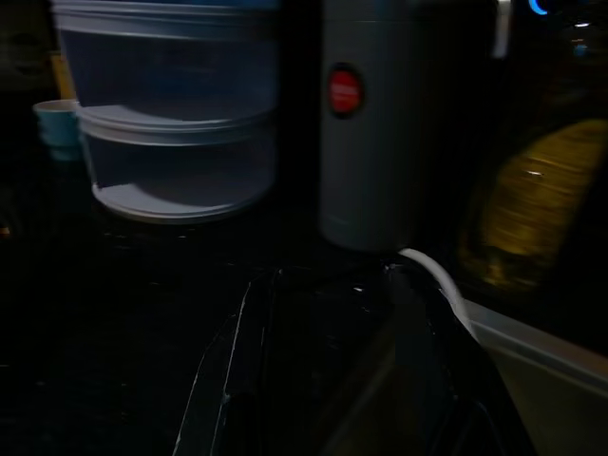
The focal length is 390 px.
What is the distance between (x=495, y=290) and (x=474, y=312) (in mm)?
31

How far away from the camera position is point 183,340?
28.1 cm

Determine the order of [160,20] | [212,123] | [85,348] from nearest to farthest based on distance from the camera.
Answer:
1. [85,348]
2. [160,20]
3. [212,123]

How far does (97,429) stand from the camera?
0.219m

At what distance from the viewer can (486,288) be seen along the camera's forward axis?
1.189 feet

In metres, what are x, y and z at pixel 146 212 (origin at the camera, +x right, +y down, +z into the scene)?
(-0.176, -0.011, 0.421)

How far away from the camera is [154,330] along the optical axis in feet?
0.944

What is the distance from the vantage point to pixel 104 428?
220 mm

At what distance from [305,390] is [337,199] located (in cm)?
18.8

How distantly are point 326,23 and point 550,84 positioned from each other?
0.186 metres

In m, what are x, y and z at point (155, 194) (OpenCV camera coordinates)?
(-0.178, -0.034, 0.450)

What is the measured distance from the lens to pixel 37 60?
61.1 cm

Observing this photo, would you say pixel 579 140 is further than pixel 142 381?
Yes

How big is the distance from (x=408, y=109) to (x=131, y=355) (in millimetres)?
287

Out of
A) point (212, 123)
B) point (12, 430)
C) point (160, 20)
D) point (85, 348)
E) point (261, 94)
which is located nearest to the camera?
point (12, 430)

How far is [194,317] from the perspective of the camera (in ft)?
0.992

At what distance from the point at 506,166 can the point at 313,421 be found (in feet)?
0.894

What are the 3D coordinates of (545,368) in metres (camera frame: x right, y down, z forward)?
(0.207, 0.125, 0.319)

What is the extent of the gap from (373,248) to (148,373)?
233 mm

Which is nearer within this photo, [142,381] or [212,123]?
[142,381]

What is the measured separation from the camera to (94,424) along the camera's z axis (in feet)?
0.727

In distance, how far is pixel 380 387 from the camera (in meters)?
0.302
